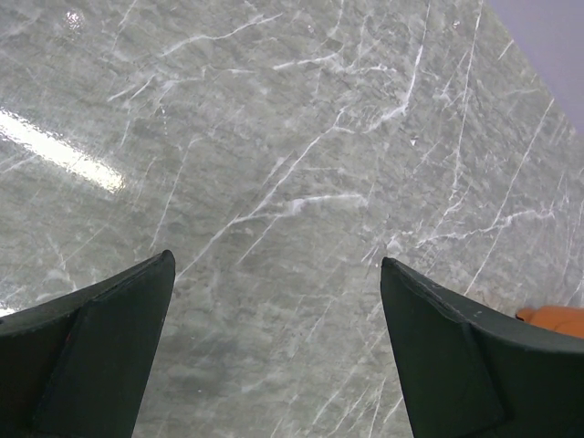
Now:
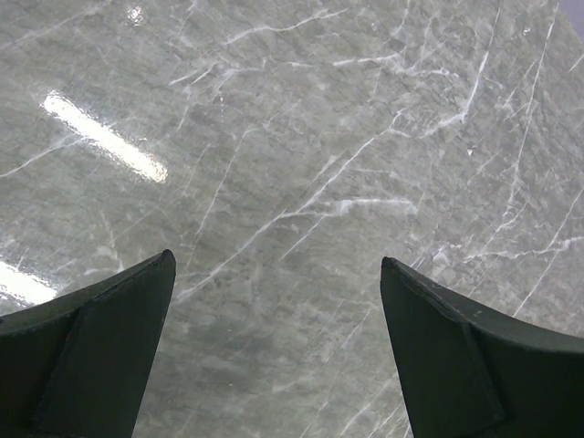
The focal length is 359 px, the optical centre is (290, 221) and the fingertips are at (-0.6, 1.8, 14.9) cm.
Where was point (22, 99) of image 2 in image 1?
out of view
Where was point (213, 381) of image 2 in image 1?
[181, 390]
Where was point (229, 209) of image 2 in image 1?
[181, 219]
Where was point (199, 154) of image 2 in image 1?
[145, 168]
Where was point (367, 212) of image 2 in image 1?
[319, 209]
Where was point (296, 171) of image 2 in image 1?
[245, 175]
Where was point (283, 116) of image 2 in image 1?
[227, 123]
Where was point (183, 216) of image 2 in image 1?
[134, 231]
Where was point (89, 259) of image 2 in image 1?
[40, 284]
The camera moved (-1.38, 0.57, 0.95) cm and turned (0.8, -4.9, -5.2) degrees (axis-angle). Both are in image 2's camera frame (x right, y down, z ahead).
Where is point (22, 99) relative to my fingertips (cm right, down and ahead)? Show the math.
Same point in image 1: out of view, so can't triangulate
Estimated depth ~ 22.4 cm
Right of the camera ~ -17.0 cm
Down from the camera ~ -7.8 cm
From the fingertips = (right, down, depth) - fingertips = (-17.0, -7.8, 22.4) - (-0.6, 1.8, 14.9) = (-16.4, -9.6, 7.5) cm
Between the fingers? no
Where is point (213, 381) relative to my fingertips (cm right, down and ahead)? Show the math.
Same point in image 1: (181, 390)
Lens distortion: small
With the camera's turn undone = (181, 390) rotated by (-0.8, 4.9, 5.2) degrees = (198, 383)
Shift in x = 198 - 213 = -15 px
Pixels from centre = 198 - 290 = -92 px
Depth = (focal length * move right - pixels from centre * move ahead) / shift = (359 * (-1.38) - (-92) * 0.95) / (-15) = (-495.42 - (-87.4)) / (-15) = -408.02 / (-15) = 27.2 cm
Right of the camera ~ -5.9 cm
Down from the camera ~ 12.3 cm
From the fingertips = (right, down, depth) - fingertips = (-5.9, 12.3, 27.2) - (-0.6, 1.8, 14.9) = (-5.3, 10.5, 12.3) cm
Between the fingers? no
